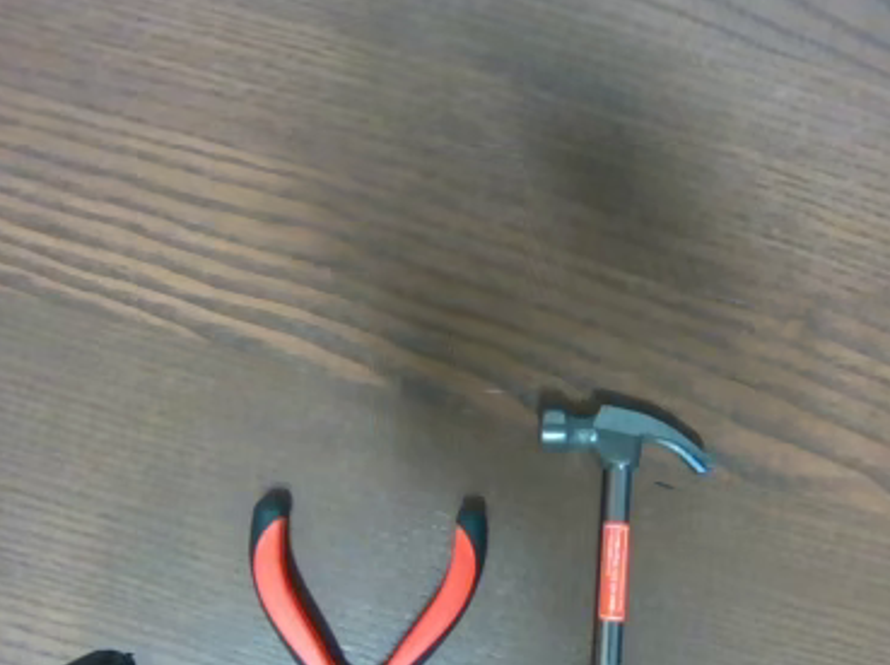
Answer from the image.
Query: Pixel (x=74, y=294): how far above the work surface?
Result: 0.000 m
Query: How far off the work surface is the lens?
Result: 0.298 m
